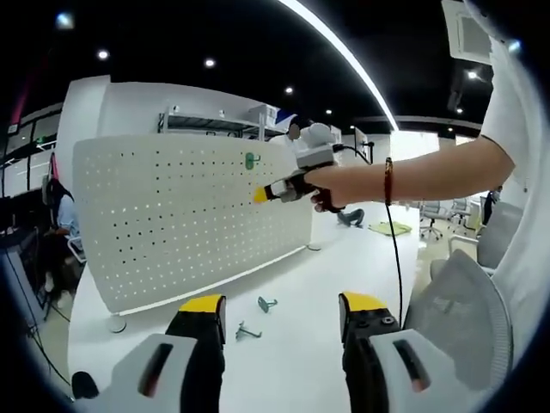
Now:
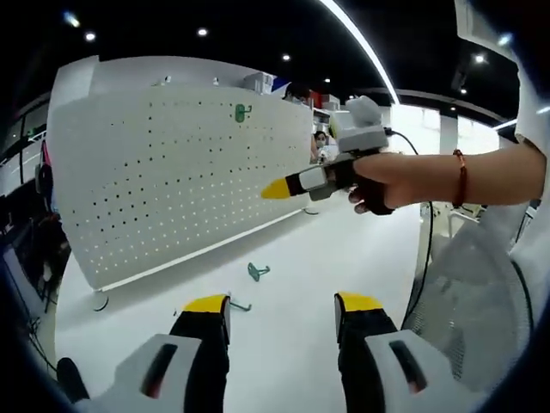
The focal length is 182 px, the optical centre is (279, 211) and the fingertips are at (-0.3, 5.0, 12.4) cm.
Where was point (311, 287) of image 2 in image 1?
[316, 316]
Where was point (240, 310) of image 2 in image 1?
[251, 336]
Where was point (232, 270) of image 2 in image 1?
[243, 303]
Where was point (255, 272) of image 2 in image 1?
[265, 304]
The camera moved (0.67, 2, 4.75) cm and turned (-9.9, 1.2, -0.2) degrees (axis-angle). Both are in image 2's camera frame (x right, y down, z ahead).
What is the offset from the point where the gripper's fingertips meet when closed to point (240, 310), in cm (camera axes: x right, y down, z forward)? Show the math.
Same point in image 1: (251, 336)
Lens distortion: too large to triangulate
Estimated depth ≈ 25.6 cm
Right of the camera ≈ -6.3 cm
Down from the camera ≈ 15.9 cm
From the fingertips = (right, down, depth) − fingertips = (-6.3, 15.9, 25.6) − (-0.3, 5.0, 12.4) = (-6.0, 10.9, 13.2) cm
Between the fingers? no
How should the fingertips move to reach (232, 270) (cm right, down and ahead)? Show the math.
Same point in image 1: (243, 303)
Lens distortion: too large to triangulate
Estimated depth ≈ 34.9 cm
Right of the camera ≈ -9.6 cm
Down from the camera ≈ 12.1 cm
From the fingertips = (right, down, depth) − fingertips = (-9.6, 12.1, 34.9) − (-0.3, 5.0, 12.4) = (-9.3, 7.1, 22.5) cm
Between the fingers? no
